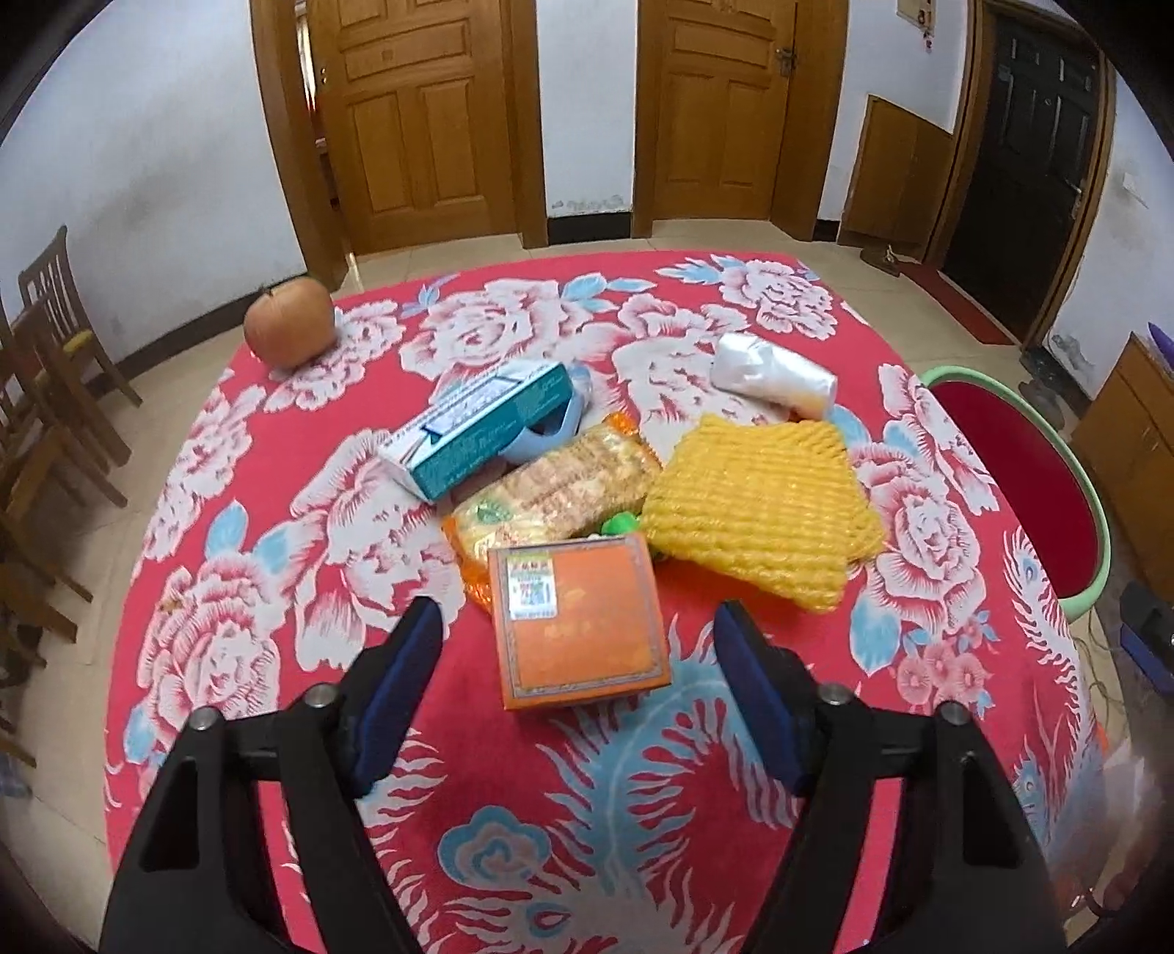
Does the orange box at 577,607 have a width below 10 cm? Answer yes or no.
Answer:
Yes.
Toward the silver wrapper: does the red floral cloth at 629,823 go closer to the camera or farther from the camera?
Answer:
farther
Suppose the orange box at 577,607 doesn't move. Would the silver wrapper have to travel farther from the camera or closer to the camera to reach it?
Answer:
closer
